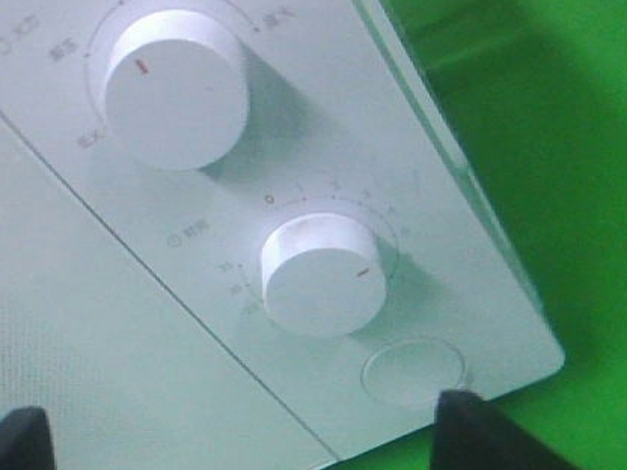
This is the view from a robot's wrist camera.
### From this photo, how wide is the flat round button @ (415,369)? I need it in inches. Reply in plain English.
The true width of the flat round button @ (415,369) is 1.4 inches.

### Estimate how far from the lens the flat round button @ (415,369) is. I need it in inches. Reply in plain English.
The range from the camera to the flat round button @ (415,369) is 10.2 inches.

